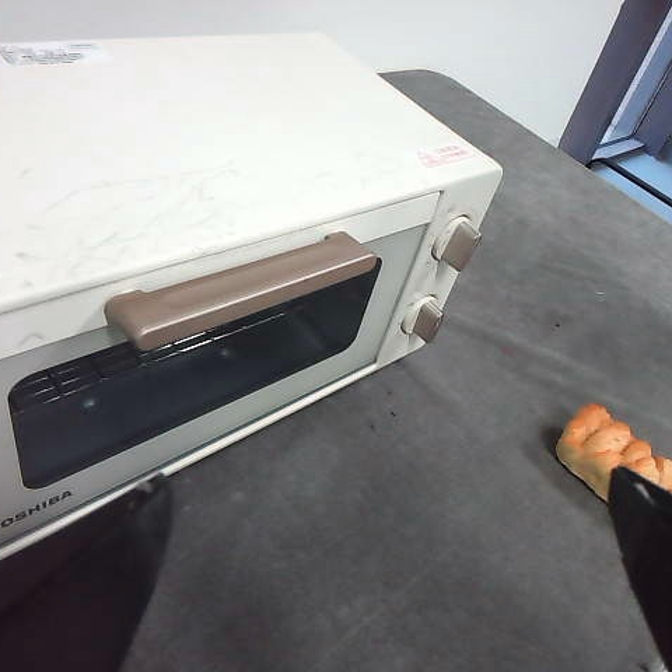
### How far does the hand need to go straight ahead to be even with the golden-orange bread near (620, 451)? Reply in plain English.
The remaining forward travel before the fingers are even with the golden-orange bread near (620, 451) is 0.343 m.

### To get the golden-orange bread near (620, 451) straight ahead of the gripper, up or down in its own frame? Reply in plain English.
To aim directly at the golden-orange bread near (620, 451), the end effector must shift, in its own frame, down.

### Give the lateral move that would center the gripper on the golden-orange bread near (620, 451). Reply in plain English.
The left/right gap between the gripper fingers and the golden-orange bread near (620, 451) measures 0.182 m right.

